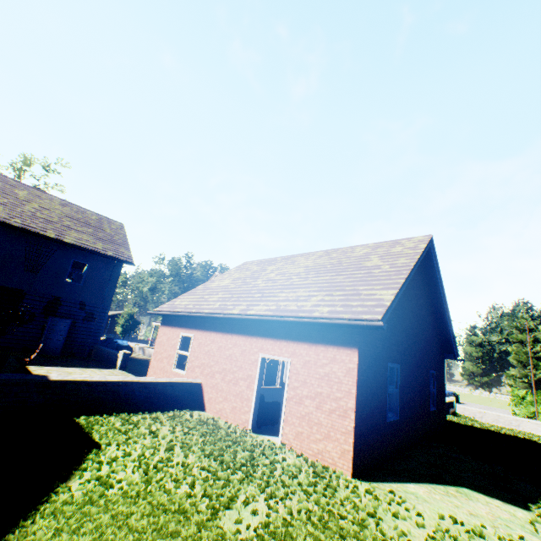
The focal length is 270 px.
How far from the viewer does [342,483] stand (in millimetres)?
5379

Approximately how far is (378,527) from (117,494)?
384 cm

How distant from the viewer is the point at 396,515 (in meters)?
4.46

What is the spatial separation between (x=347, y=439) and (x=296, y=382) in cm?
184

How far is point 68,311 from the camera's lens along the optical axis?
57.1 ft

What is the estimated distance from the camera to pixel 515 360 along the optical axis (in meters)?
77.0

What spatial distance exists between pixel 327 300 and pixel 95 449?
640cm

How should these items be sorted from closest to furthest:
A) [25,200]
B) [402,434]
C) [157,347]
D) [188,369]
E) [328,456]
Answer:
[328,456] → [402,434] → [188,369] → [157,347] → [25,200]

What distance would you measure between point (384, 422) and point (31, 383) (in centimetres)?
909

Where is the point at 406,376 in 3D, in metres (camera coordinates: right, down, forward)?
(4.58, 3.58, 9.13)

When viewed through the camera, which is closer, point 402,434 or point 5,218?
point 402,434

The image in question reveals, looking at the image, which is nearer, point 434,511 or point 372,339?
point 434,511

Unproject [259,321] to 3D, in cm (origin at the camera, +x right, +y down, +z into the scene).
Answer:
(-35, 167, 886)

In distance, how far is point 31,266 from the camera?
53.3 ft

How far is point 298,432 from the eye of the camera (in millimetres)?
6953

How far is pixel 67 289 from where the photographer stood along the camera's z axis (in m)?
17.5

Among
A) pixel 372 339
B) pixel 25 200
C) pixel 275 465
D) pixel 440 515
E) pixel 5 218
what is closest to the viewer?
pixel 440 515

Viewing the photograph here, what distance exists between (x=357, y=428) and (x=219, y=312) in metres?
5.94

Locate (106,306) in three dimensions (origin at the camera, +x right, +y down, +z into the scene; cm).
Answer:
(-1155, 254, 1909)

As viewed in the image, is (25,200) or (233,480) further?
(25,200)

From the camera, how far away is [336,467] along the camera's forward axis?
6.12 metres

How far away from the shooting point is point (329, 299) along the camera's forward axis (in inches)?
321

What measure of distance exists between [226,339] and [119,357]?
8920 mm
